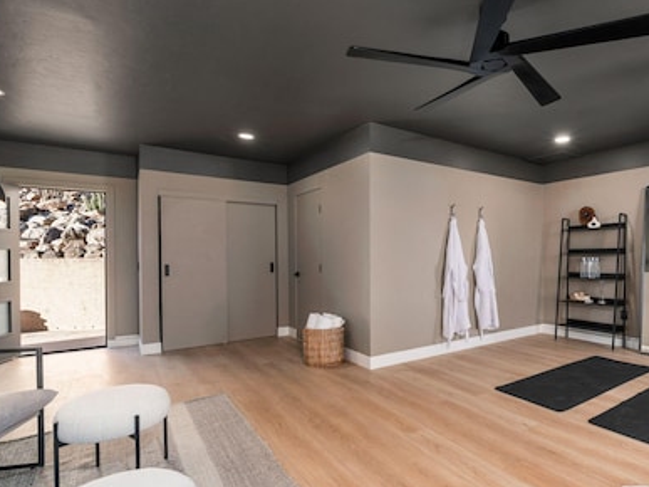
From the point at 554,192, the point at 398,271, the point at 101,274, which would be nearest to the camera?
the point at 398,271

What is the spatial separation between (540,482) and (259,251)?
15.2 feet

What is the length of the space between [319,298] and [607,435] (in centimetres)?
344

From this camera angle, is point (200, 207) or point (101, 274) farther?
point (101, 274)

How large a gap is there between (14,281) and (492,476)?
564cm

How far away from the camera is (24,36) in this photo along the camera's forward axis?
2784 mm

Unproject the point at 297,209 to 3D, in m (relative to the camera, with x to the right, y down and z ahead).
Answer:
(-0.29, -0.49, 5.70)

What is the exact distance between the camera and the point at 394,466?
215 centimetres

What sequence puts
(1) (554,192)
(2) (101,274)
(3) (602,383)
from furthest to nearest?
(2) (101,274)
(1) (554,192)
(3) (602,383)

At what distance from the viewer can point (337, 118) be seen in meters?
3.89

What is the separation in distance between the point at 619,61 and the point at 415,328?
3.06 meters

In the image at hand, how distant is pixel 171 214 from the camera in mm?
5337

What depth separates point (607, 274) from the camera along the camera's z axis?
4.33m

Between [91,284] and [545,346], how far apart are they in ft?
25.1

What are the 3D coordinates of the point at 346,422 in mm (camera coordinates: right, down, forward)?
(193, 1265, 2773)

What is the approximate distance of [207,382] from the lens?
3.93 meters

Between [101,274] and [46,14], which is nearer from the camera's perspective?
[46,14]

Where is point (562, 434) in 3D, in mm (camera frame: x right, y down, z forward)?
(1570, 1255, 2262)

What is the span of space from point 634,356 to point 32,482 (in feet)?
16.9

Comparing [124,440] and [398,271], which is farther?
[398,271]

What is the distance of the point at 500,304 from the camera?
4783 millimetres

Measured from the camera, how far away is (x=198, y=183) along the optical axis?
18.0 ft

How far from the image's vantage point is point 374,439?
2483 millimetres
